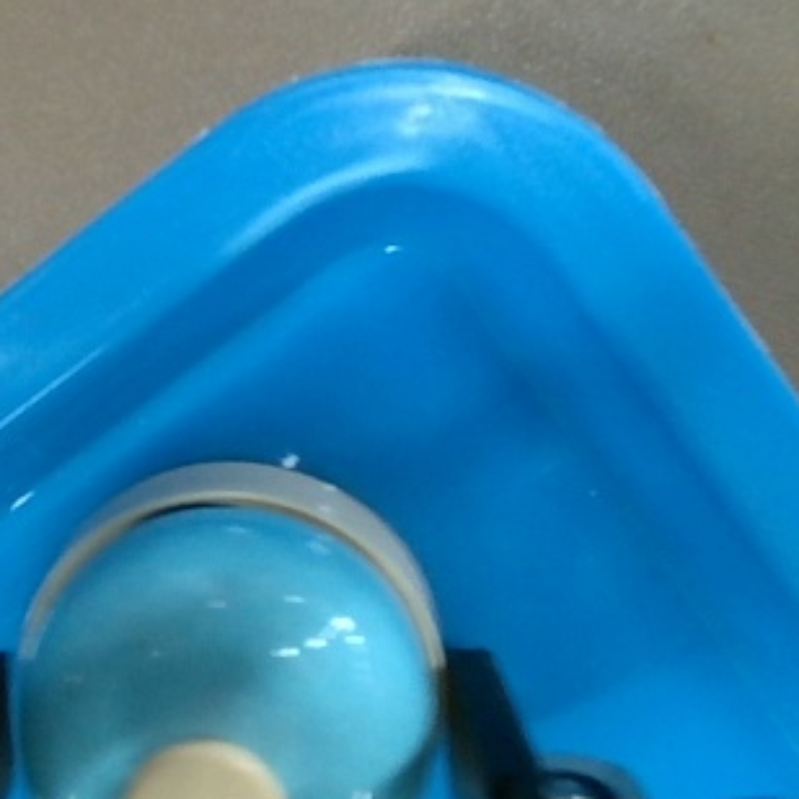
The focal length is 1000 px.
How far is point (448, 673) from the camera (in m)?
0.144
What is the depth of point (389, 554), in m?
0.145
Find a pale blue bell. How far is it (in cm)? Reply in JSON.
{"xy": [223, 696], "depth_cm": 12.3}
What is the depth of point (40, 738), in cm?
13.0
